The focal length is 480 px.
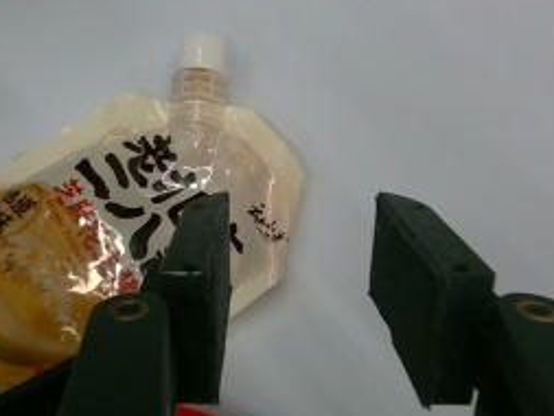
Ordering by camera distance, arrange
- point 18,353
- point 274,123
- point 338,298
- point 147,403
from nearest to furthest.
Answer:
1. point 147,403
2. point 18,353
3. point 338,298
4. point 274,123

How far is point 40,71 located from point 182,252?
155 millimetres

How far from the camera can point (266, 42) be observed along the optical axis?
20.3 centimetres

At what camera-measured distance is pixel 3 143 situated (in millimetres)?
180

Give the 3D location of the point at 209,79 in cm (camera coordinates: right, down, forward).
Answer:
(-2.5, -4.7, 17.5)

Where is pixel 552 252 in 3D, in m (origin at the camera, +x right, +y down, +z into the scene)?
(0.097, 0.016, 0.171)

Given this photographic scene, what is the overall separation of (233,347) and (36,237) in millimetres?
72

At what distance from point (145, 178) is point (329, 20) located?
108 millimetres

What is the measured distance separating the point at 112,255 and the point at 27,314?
3.0 cm

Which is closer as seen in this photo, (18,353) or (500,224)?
(18,353)

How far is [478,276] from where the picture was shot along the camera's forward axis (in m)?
0.07

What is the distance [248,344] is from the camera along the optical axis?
15.5cm

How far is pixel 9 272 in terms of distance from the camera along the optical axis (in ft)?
0.47

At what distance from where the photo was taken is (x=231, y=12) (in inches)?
8.22

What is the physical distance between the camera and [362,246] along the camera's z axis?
169 millimetres

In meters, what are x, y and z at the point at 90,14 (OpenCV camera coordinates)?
(-0.083, -0.086, 0.206)

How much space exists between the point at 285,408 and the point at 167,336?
0.317 feet

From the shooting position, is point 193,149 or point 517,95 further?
point 517,95

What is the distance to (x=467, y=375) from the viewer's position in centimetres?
7.5

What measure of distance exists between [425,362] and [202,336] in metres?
0.04

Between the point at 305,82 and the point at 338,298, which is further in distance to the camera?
the point at 305,82

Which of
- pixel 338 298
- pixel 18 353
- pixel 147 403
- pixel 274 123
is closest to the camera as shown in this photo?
pixel 147 403

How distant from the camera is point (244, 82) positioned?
7.66 inches
